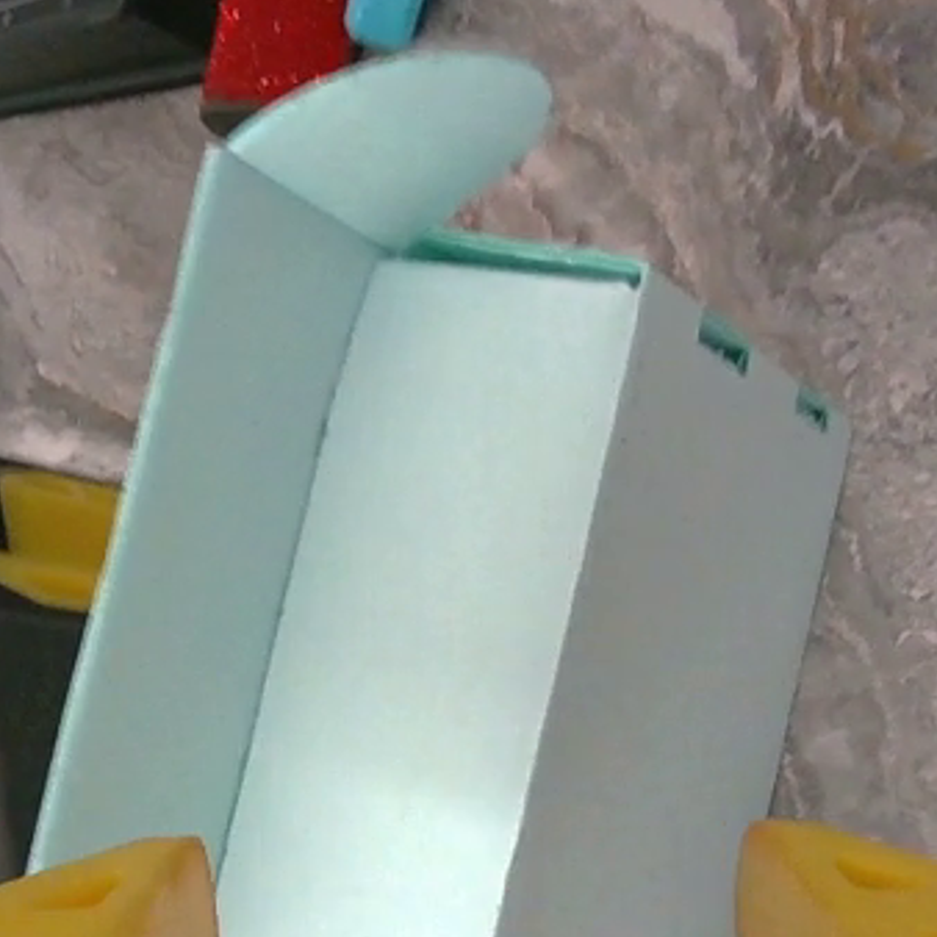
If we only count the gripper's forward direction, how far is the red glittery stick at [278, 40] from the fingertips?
9.9 inches.

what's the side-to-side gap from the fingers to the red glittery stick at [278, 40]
Left 2.0 inches.

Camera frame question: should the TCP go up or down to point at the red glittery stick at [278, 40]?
Up.

